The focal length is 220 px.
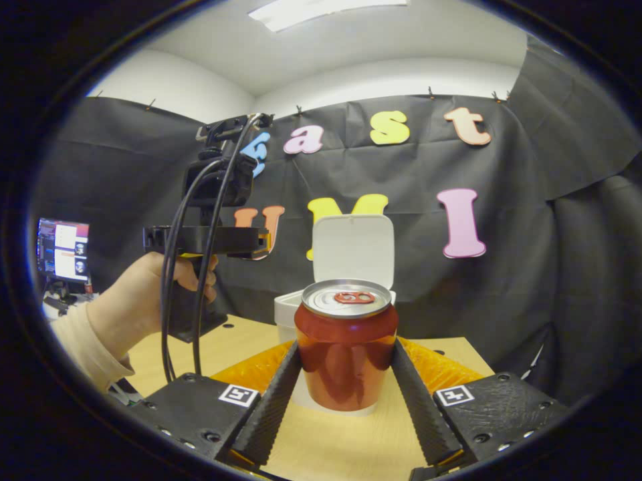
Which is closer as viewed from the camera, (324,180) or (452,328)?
(452,328)

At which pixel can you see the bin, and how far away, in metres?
(284, 314), 0.329 metres

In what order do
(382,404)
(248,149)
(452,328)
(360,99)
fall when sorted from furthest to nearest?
(248,149), (360,99), (452,328), (382,404)

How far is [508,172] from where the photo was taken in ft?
1.90

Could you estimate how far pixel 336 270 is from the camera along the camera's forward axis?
19.80 inches

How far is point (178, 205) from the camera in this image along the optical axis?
1013mm

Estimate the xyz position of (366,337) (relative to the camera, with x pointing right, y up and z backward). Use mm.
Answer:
(21, -55, -94)

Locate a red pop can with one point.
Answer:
[346,361]

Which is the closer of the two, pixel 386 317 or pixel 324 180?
pixel 386 317

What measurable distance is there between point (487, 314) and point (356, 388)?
31.50 inches

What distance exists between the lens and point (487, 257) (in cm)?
60.5

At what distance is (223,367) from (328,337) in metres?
0.62

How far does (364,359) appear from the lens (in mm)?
95

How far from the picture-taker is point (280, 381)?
82 mm

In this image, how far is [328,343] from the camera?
9.6cm

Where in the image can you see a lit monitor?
[61, 250]

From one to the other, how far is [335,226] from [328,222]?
0.02 metres

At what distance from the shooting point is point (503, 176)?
59.1cm

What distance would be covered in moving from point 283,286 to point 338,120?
1.01 meters

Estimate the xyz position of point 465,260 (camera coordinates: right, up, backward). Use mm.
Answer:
(519, -79, -641)
